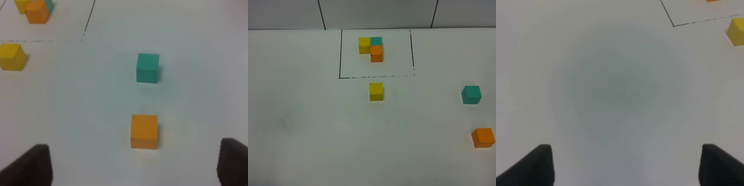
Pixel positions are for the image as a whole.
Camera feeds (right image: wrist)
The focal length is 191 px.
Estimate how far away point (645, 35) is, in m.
0.484
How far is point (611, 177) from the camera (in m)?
0.304
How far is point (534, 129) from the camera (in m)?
0.356
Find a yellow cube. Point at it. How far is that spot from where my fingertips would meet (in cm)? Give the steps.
Where the fingertips would meet: pixel (628, 149), depth ≈ 11.7 cm
Yellow cube: pixel (736, 32), depth ≈ 43.9 cm
Ahead = object depth - fingertip depth = 43.9 - 11.7 = 32.2 cm
Right of the fingertips ≈ 26.0 cm
Down from the fingertips ≈ -15.9 cm
Straight-line distance = sqrt(ahead^2 + right^2 + down^2) = sqrt(32.2^2 + 26.0^2 + (-15.9)^2) = 44.3 cm
